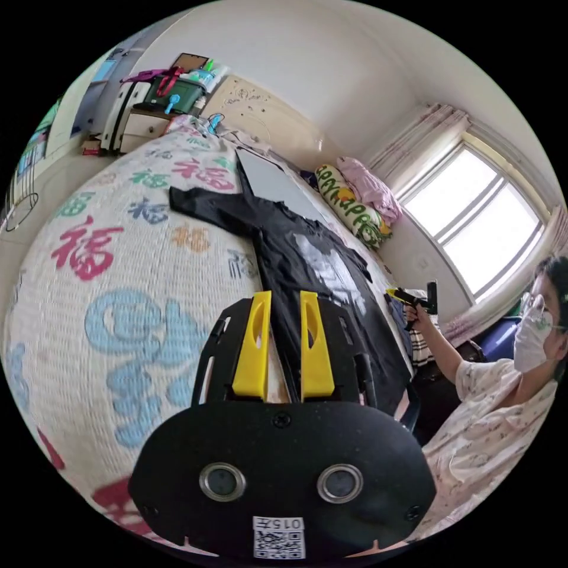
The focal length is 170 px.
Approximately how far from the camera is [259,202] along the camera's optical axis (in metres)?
0.648

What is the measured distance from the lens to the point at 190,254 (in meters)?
0.334

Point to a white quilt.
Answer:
(118, 284)

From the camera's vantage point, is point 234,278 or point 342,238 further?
point 342,238

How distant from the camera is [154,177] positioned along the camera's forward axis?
0.383m

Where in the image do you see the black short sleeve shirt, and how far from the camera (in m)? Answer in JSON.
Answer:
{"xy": [307, 260], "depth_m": 0.599}

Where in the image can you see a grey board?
[272, 180]

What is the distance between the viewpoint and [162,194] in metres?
0.373

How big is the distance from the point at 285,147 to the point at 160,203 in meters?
2.691

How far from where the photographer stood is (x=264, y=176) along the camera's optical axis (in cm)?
101.2

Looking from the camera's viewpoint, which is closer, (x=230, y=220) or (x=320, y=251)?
(x=230, y=220)

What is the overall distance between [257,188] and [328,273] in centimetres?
57.1

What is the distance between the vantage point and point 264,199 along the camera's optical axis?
697mm

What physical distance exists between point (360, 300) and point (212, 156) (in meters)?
1.181

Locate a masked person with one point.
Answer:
[491,407]

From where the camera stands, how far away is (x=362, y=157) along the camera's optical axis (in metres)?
2.354

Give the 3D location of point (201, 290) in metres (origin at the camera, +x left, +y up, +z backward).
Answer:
(0.170, -0.001, -0.311)

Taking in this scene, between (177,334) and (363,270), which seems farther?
(363,270)

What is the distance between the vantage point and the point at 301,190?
54.84 inches

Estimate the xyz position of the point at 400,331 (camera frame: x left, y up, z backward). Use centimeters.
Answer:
(-75.9, -27.2, -92.5)

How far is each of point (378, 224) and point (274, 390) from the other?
2197mm
